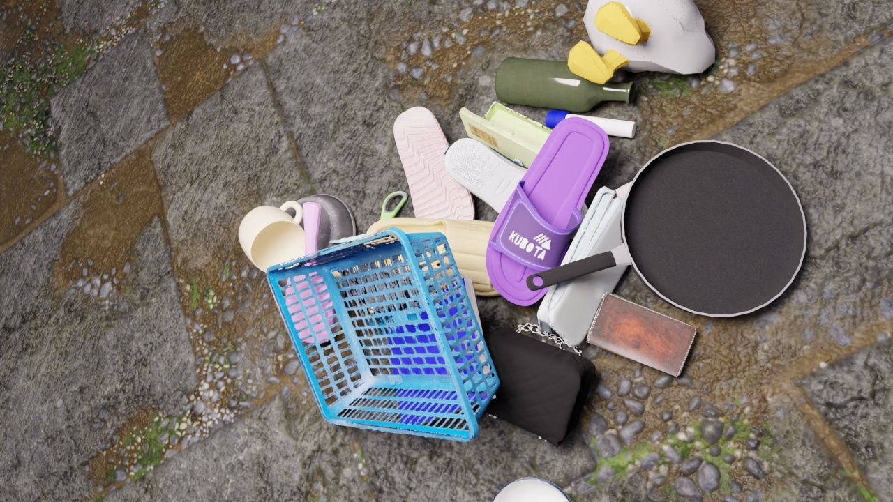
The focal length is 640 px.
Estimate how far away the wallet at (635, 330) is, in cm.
82.7
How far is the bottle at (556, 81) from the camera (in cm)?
96.8
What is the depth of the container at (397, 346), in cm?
85.3
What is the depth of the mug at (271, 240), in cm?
105.5
